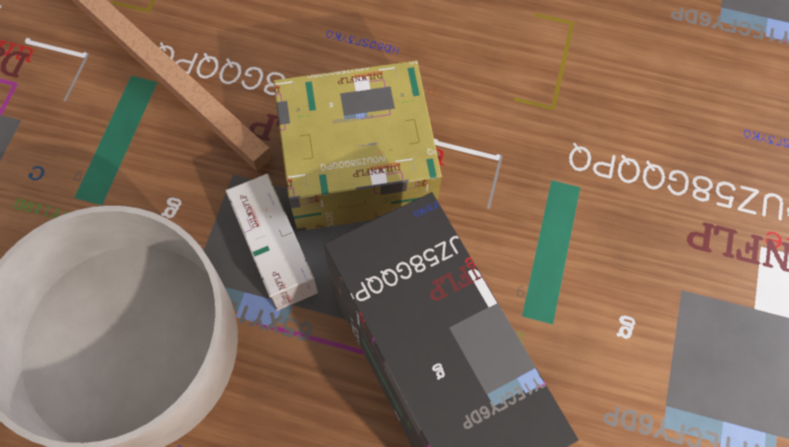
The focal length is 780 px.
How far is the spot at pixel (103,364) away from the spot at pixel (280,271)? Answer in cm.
12.8 cm

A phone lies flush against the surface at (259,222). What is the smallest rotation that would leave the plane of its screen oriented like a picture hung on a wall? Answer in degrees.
90 degrees

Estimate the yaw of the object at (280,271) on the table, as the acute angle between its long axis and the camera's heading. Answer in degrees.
27 degrees

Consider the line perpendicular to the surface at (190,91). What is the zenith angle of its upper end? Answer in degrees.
0 degrees

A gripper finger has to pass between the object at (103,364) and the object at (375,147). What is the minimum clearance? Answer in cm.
6.0 cm

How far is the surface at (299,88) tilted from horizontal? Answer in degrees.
0 degrees

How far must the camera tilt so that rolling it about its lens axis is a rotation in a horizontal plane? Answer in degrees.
22 degrees

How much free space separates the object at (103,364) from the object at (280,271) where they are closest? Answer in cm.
2.4 cm

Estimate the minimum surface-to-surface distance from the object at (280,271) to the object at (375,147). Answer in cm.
0.4 cm

